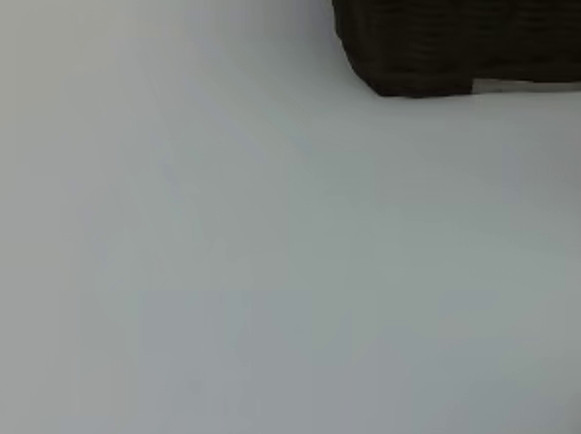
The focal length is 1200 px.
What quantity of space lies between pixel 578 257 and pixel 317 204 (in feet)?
0.36

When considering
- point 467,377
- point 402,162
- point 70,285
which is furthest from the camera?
point 402,162

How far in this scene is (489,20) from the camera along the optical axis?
0.51 metres

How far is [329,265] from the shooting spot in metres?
0.48

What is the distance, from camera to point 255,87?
21.95 inches

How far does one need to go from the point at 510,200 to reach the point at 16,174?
212 mm

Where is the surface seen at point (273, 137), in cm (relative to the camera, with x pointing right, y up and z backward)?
(-0.7, 3.6, -53.5)

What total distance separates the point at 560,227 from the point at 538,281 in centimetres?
3.1

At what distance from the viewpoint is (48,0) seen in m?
0.60

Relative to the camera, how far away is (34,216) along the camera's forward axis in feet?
1.66

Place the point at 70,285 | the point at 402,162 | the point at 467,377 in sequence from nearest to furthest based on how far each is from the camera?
the point at 467,377
the point at 70,285
the point at 402,162

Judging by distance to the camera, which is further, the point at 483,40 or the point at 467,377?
the point at 483,40

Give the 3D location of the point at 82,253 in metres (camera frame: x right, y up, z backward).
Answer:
(-0.085, -0.015, -0.492)

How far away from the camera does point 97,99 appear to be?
555 mm

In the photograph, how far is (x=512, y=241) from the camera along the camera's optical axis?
1.604 ft

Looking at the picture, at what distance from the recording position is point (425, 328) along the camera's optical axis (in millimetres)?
461

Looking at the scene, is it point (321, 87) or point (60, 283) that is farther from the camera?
point (321, 87)

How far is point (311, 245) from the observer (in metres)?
0.49

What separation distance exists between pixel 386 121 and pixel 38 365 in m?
0.19

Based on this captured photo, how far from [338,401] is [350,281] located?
5.8 centimetres

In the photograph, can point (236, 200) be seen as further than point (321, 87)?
No

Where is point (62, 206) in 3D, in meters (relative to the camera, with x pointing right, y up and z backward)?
(-0.097, 0.005, -0.511)

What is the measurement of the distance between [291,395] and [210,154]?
13.3 cm
